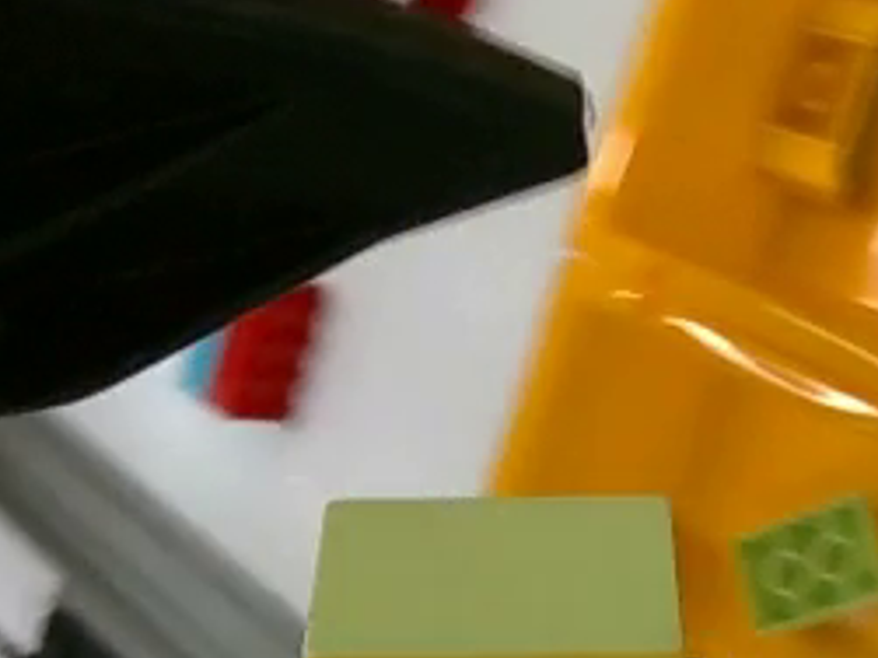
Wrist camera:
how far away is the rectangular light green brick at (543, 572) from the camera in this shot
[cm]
about 12.5 cm
